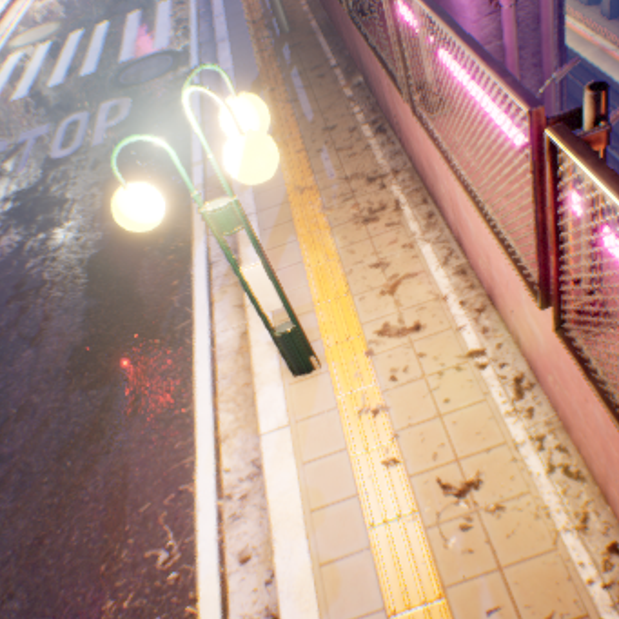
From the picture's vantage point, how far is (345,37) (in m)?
7.88

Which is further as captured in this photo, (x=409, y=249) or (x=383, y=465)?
(x=409, y=249)

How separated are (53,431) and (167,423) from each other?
3.68 feet

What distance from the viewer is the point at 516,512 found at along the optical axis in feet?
11.1

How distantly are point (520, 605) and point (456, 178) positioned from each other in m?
2.56

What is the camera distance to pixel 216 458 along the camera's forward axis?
460cm

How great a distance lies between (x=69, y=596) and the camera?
4.25m

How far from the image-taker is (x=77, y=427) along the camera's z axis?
5295mm

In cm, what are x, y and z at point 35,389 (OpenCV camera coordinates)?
(-255, 73, 580)

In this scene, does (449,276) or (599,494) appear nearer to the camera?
(599,494)

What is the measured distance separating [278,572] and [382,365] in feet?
5.13

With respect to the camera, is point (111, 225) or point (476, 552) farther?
point (111, 225)

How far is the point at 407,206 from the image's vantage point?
5.56 meters

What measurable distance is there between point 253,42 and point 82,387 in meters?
6.73

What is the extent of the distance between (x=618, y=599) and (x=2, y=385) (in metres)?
5.51

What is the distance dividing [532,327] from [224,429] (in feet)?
8.34

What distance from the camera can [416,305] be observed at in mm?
4680

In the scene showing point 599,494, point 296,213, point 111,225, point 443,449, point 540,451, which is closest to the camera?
point 599,494

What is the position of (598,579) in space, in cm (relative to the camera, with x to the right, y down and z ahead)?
(153, 142, 303)

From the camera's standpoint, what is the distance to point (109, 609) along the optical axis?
409 cm

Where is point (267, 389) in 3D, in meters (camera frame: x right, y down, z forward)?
(-0.30, 0.61, 4.61)

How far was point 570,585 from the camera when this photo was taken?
3.05 metres

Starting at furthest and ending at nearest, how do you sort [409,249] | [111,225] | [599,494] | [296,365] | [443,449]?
[111,225] → [409,249] → [296,365] → [443,449] → [599,494]
